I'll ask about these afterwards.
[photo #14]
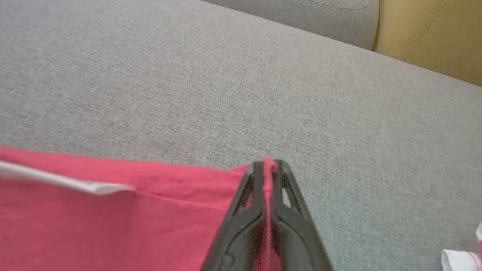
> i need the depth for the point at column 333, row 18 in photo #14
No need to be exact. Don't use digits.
Forty-six centimetres.
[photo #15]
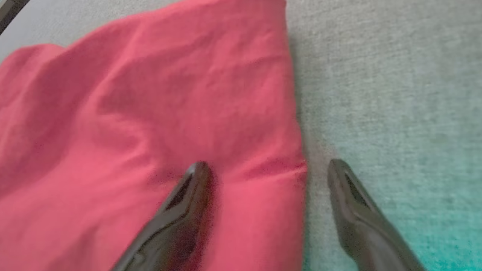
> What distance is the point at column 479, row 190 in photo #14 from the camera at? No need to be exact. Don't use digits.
Twenty-three centimetres.
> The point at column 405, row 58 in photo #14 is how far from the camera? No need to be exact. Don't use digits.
Forty-one centimetres.
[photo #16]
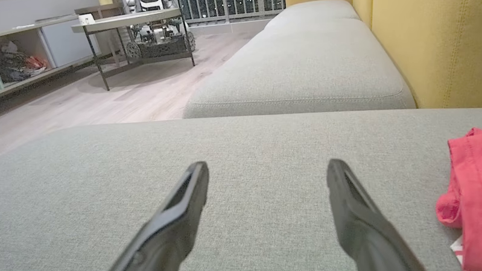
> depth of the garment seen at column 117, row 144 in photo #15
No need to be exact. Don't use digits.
Eleven centimetres.
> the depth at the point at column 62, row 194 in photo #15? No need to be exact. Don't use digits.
Eleven centimetres.
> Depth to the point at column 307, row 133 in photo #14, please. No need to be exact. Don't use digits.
Twenty-three centimetres.
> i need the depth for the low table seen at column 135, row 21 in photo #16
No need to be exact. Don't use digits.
Two hundred four centimetres.
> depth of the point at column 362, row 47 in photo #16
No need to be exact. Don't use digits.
Eighty-nine centimetres.
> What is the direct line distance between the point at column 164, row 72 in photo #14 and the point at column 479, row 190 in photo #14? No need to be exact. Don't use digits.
Twenty-seven centimetres.
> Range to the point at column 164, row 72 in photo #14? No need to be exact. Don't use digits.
Twenty-five centimetres.
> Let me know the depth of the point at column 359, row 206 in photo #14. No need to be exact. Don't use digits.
Twenty centimetres.
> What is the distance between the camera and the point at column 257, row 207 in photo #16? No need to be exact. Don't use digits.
Thirty centimetres.
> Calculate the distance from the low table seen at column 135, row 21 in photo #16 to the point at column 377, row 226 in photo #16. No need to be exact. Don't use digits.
Two hundred twenty-five centimetres.
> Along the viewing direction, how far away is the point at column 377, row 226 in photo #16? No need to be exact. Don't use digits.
Eight centimetres.
